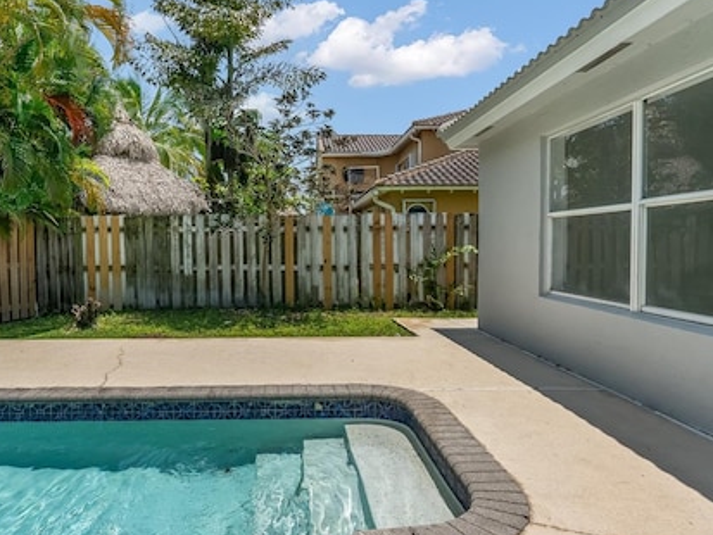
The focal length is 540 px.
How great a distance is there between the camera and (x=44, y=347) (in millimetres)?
6473

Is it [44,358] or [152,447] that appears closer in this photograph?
[152,447]

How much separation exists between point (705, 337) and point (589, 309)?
4.55 feet

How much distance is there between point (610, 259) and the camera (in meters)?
5.15

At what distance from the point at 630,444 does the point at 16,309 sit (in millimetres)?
9175

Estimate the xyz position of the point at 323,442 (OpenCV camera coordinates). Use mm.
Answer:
(-270, 1387, 4307)

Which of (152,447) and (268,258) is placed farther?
(268,258)

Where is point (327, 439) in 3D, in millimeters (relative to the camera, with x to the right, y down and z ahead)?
(-247, 1379, 4372)

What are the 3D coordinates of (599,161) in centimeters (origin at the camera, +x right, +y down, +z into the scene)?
(229, -101, 536)

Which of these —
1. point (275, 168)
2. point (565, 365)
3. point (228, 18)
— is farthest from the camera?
point (228, 18)

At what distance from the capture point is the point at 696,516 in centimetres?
264

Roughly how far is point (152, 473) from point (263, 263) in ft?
19.9

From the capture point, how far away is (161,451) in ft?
13.9

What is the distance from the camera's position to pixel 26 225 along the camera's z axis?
903 cm

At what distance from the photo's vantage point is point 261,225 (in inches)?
382

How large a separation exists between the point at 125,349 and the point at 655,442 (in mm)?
5501

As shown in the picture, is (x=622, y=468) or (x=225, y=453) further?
(x=225, y=453)

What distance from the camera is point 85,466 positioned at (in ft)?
13.2

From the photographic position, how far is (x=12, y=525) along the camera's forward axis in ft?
10.5

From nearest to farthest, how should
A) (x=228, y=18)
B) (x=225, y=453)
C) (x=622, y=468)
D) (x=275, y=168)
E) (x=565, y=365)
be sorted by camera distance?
(x=622, y=468), (x=225, y=453), (x=565, y=365), (x=275, y=168), (x=228, y=18)

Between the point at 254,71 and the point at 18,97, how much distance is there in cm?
610

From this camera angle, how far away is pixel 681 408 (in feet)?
12.9

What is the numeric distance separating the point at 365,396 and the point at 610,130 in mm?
3248
